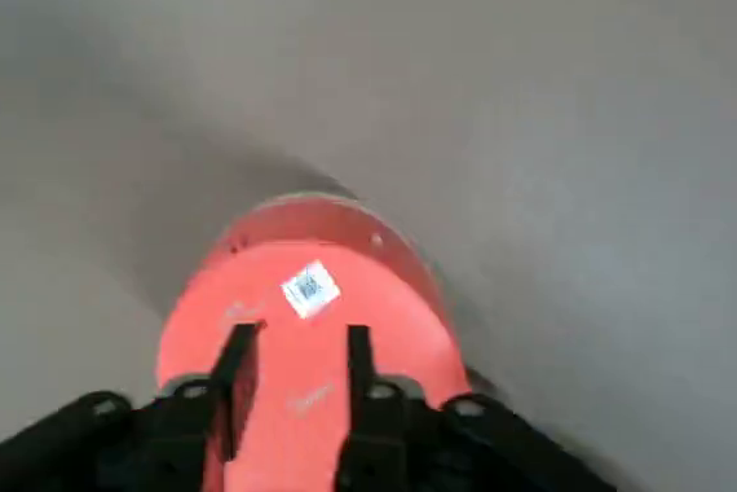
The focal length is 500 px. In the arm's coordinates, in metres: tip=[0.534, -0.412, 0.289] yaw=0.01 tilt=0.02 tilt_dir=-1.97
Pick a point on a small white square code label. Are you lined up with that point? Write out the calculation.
Small white square code label: pixel (310, 290)
Spot straight below the gripper: (319, 253)
Error right in the picture: about -0.004 m
Error up in the picture: about -0.020 m
Picture right, in the arm's axes = (cos(yaw), sin(yaw)) = (cos(0.01), sin(0.01)) = (1.000, 0.010)
Picture up, in the arm's axes = (-sin(yaw), cos(yaw)) = (-0.010, 1.000)
Move = error right * picture right + error up * picture up = -0.004 * (1.000, 0.010) + (-0.020) * (-0.010, 1.000) = (-0.004, -0.020) m
New position = tip + move = (0.534, -0.412) + (-0.004, -0.020) = (0.530, -0.432) m
Length of the move = sqrt((-0.004)^2 + (-0.020)^2) = 0.02040 m
Lined up (within 0.02 m)? 0.02040 >= 0.02, so no
